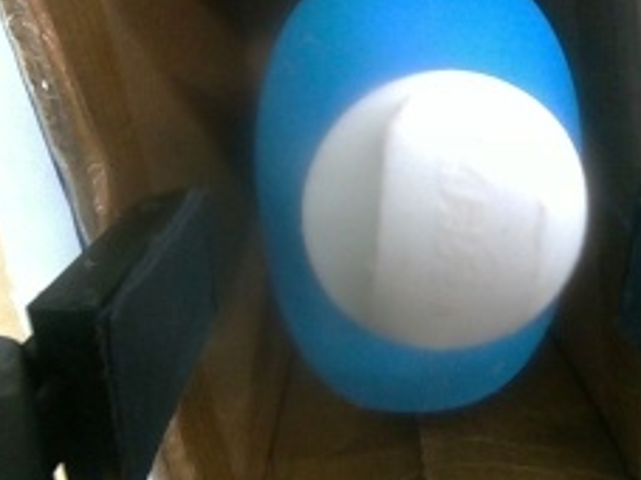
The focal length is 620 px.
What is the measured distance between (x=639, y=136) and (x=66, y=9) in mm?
98

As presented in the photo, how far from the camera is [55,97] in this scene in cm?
10.0

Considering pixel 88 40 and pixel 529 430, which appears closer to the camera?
pixel 88 40

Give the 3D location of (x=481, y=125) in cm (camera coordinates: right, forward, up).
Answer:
(1.7, 6.4, 1.2)

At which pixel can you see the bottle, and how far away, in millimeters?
(424, 320), 73 millimeters

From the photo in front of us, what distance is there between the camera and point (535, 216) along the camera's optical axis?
6.7 centimetres

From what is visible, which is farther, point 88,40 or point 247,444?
point 247,444

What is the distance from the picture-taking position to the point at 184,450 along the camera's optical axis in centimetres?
10.2

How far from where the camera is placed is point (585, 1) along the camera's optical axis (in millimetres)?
107

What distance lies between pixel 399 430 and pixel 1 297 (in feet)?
0.794

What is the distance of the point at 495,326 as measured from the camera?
0.237ft

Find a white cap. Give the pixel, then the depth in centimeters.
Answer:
(424, 218), 6.8 centimeters

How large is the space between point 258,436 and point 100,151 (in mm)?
96

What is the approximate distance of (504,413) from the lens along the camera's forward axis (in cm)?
14.3

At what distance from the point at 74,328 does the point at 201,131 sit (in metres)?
0.105

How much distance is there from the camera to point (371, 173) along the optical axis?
6.7 centimetres

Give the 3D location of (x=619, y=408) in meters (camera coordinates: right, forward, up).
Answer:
(0.062, 0.124, -0.035)

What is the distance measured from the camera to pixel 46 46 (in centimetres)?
9.8

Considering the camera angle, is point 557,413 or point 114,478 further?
point 557,413
